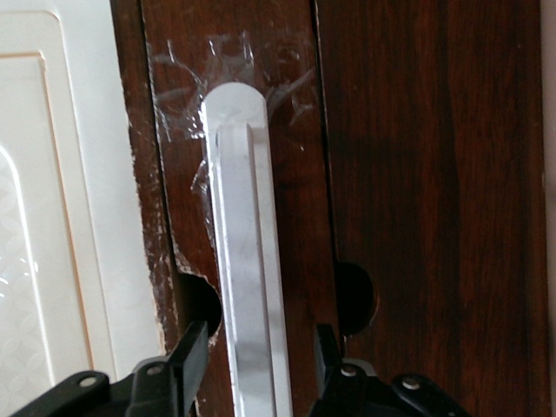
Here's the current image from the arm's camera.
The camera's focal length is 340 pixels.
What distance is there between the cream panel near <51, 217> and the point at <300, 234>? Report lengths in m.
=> Approximately 0.129 meters
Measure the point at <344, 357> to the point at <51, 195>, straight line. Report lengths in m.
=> Approximately 0.175 meters
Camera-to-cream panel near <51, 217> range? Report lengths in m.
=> Approximately 0.173 meters
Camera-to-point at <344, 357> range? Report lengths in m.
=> Approximately 0.179 meters
